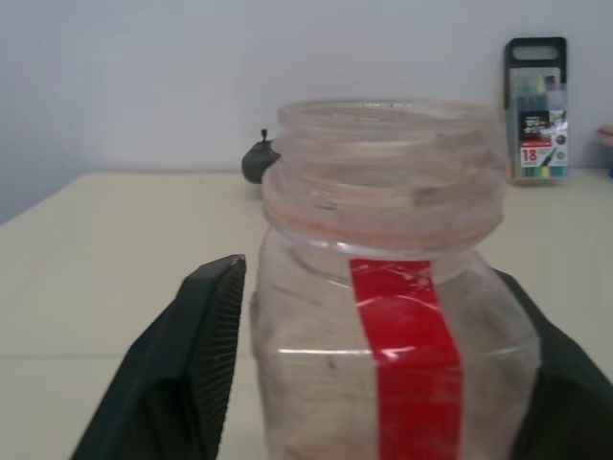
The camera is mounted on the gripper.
The camera's distance to point (526, 105) comes out to 500 mm.
The estimated depth of point (141, 351) from the camera is 63 mm.
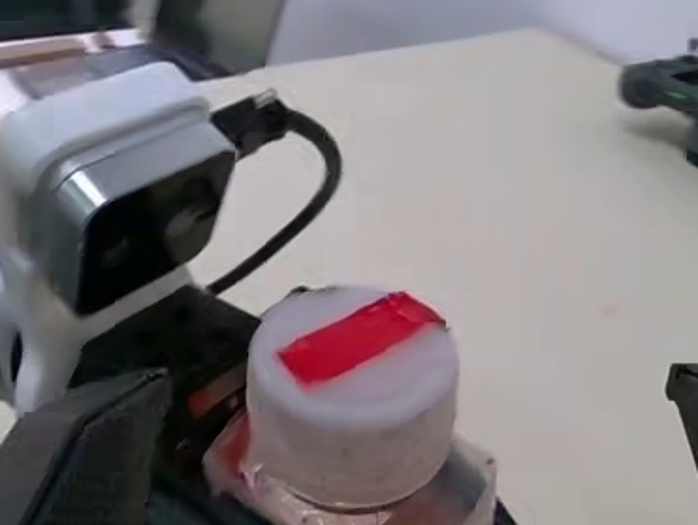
The camera's distance to the white-and-red cap seen at (352, 367) comes out to 127 mm.
The estimated depth of point (183, 288) from the camera is 213 mm.
